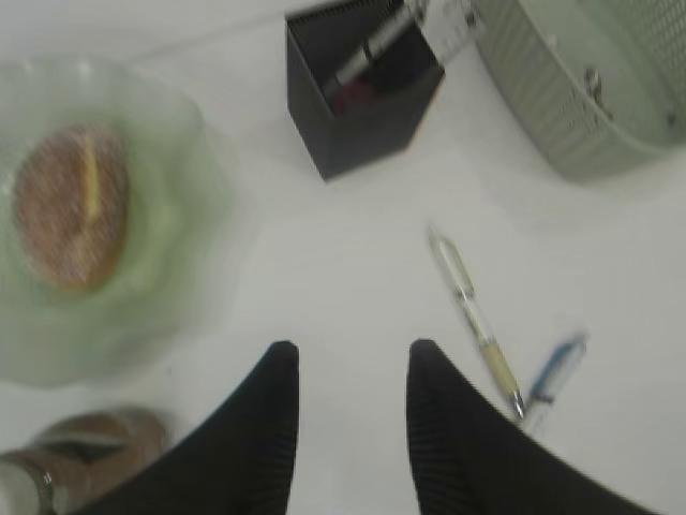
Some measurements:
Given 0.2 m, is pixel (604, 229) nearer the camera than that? no
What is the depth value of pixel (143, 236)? Pixel (143, 236) is at a depth of 0.368 m.
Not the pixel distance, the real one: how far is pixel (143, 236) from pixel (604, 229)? Taking depth into account, pixel (143, 236) and pixel (604, 229) are 0.336 m apart.
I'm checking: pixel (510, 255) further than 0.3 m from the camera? yes
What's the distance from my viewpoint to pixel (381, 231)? Looking through the camera, pixel (381, 231) is about 0.386 m away.
